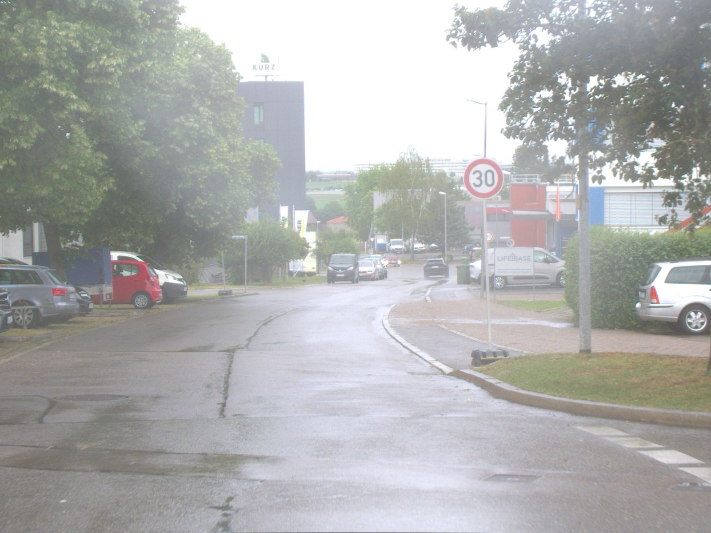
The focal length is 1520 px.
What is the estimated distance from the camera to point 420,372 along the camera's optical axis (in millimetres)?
21641

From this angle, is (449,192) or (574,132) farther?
(449,192)

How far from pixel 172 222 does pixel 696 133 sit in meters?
31.0

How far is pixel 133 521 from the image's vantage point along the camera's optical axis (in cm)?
845

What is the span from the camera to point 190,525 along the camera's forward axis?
27.2 ft

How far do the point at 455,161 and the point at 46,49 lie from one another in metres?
8.59

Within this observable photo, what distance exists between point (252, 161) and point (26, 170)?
24912 mm

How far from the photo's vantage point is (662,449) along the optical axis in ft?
38.9

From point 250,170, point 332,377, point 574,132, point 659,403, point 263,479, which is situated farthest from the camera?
point 250,170

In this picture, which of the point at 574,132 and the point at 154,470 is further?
the point at 574,132

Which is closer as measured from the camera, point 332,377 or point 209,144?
point 332,377

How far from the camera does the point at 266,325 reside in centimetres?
3598

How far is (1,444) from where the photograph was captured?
1251 cm

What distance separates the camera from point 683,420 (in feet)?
45.4

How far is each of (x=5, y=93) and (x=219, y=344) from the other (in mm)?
5878

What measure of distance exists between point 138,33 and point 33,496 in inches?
839

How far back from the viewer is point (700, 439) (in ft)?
41.6

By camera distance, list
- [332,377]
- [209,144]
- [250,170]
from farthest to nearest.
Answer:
[250,170]
[209,144]
[332,377]

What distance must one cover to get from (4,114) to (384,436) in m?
15.6

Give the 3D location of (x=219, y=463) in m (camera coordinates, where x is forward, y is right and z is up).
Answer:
(10.84, -0.97, -1.40)

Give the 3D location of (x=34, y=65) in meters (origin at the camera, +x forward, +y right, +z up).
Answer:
(26.85, -5.67, 3.54)

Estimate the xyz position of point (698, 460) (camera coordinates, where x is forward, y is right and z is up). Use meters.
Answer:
(11.05, 2.49, -1.40)

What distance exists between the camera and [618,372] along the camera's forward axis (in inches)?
708
